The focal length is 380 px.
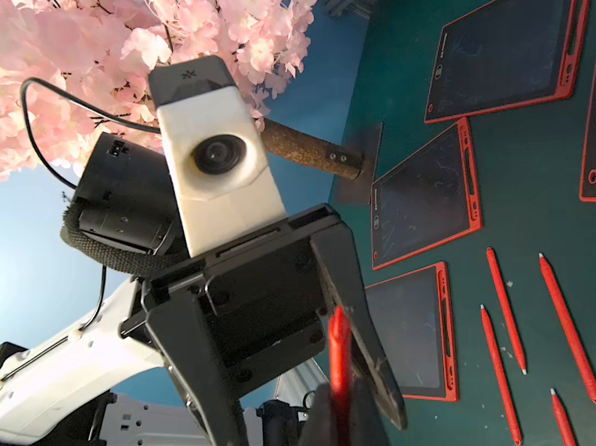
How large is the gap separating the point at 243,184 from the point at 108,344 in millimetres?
238

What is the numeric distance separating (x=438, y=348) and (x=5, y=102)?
52.2cm

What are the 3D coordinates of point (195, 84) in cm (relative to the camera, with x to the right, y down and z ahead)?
(-3.9, -5.1, 14.8)

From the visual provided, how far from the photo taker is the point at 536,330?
0.330 meters

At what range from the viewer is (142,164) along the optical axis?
23.0 centimetres

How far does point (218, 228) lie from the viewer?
174 mm

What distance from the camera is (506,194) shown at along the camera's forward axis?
1.258 ft

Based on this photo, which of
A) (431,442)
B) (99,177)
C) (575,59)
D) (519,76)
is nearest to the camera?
(99,177)

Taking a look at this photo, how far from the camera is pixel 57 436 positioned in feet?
1.305

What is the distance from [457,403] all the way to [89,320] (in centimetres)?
36.7

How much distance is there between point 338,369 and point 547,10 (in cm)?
45.4

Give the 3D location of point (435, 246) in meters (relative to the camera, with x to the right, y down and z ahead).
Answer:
(0.178, 0.026, 0.469)

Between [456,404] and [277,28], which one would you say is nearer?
[277,28]

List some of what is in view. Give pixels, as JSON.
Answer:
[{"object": "stylus", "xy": [339, 345]}]

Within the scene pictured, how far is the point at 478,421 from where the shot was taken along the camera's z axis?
1.223 ft

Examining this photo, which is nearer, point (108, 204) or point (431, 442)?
point (108, 204)

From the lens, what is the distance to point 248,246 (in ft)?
0.581

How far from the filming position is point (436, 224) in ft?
1.553
